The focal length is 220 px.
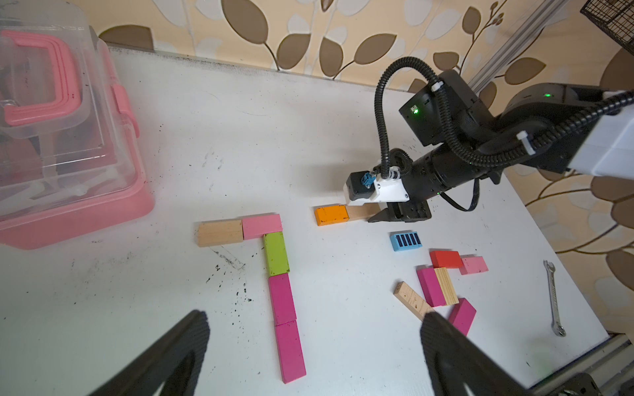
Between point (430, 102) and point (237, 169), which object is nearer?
point (430, 102)

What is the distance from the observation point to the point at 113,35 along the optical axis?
1.463ft

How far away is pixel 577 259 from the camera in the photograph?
22.26 inches

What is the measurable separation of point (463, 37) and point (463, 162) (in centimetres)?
56.9

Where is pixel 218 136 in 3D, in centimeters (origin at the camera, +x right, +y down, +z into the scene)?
(-18.2, -10.6, 41.2)

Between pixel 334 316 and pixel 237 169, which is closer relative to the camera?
pixel 334 316

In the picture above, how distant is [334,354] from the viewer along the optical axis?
30.6cm

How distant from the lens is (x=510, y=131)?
0.728 ft

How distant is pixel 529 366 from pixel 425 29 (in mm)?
724

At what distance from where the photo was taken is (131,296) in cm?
26.9

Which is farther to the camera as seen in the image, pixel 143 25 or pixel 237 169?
pixel 143 25

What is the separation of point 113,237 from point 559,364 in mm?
766

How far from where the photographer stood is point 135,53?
44.3 cm

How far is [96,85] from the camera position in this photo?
0.249m

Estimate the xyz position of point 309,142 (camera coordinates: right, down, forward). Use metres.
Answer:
(-0.015, -0.111, 0.473)

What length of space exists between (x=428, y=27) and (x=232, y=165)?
0.601m

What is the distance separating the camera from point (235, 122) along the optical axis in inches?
17.25

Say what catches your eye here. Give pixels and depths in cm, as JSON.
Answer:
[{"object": "counter", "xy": [102, 308], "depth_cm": 25.6}]
